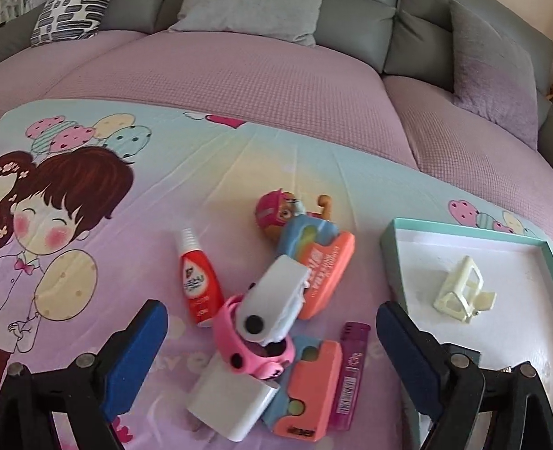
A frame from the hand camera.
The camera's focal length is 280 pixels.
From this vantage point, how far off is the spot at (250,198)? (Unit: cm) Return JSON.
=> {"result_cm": 25.2}
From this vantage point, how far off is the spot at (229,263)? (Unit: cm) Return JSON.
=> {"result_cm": 21.0}
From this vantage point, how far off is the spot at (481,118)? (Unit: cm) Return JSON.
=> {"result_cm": 57.8}
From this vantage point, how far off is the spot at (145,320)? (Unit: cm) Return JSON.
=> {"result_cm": 9.1}
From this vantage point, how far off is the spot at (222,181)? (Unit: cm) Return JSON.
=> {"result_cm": 26.0}
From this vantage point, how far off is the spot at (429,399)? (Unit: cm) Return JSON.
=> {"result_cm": 6.3}
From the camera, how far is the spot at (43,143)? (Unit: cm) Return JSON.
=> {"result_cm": 25.1}
